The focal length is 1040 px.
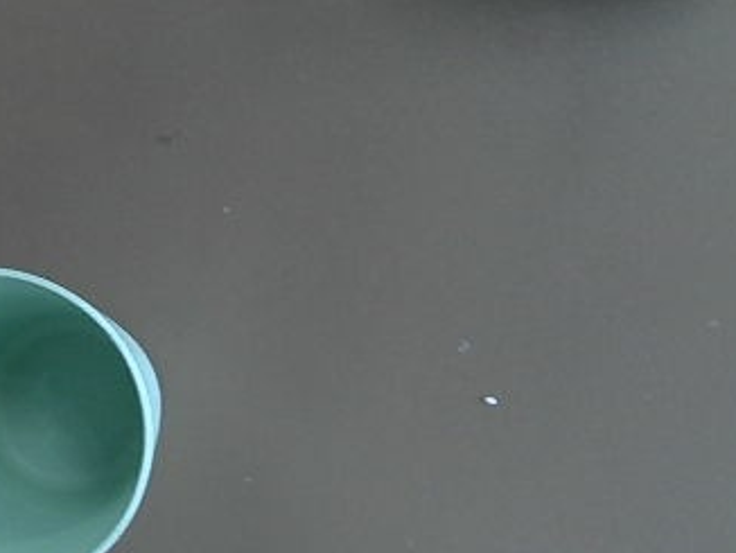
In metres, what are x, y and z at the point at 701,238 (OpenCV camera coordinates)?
(0.101, -0.011, 0.332)

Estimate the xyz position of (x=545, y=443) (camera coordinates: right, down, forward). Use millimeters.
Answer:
(54, 52, 326)

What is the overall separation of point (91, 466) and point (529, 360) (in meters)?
0.140

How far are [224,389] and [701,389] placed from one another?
146 millimetres

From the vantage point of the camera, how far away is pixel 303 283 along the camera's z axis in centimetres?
32.5

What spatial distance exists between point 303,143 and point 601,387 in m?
0.119

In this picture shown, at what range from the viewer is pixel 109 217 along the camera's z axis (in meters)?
0.322

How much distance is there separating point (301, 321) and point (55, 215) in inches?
3.31

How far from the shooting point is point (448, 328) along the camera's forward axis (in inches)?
12.85

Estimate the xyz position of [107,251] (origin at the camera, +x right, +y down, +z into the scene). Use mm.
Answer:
(-82, -8, 322)

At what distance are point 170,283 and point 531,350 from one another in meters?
0.114

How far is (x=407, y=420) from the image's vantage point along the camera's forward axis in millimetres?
325

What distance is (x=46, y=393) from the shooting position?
0.319 metres

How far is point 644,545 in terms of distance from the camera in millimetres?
327

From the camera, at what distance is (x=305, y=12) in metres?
0.328

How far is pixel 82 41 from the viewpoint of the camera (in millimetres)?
324

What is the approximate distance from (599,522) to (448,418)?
0.056 metres

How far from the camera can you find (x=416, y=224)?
1.074 feet
